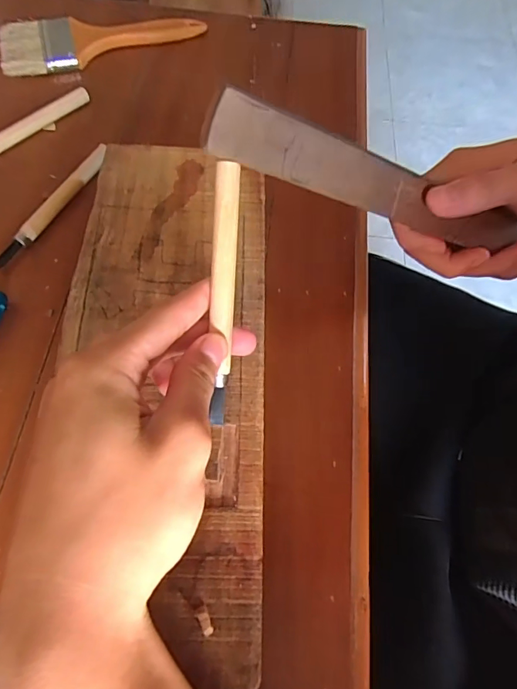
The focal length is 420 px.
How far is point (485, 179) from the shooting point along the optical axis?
0.235 m

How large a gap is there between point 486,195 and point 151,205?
197mm

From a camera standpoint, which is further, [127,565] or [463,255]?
[463,255]

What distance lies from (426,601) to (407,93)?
1.608 meters

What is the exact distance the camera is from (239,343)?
0.214m

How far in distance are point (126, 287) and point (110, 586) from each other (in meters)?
0.167

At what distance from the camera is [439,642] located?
306 mm

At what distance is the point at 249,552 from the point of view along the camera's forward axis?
193mm

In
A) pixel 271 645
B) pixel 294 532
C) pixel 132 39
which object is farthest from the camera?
pixel 132 39

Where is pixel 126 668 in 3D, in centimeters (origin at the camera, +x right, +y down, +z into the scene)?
(-3.8, 9.3, 11.8)

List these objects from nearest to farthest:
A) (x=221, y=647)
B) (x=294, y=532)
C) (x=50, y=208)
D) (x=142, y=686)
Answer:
1. (x=142, y=686)
2. (x=221, y=647)
3. (x=294, y=532)
4. (x=50, y=208)

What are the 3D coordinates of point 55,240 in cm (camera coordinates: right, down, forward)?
(-15.2, -7.7, 30.8)

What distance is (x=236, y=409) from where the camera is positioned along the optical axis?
221mm

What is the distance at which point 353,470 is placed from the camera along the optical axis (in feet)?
0.832

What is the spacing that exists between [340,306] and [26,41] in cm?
37.9

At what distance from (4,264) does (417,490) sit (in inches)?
14.38

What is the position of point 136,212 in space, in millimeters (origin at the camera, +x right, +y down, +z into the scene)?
(-80, -85, 271)

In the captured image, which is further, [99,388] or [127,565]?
[99,388]

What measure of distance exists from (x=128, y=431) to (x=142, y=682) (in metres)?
0.074

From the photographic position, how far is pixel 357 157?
0.686 ft

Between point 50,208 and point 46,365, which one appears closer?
point 46,365

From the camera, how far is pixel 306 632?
0.703 feet

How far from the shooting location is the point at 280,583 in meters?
0.223
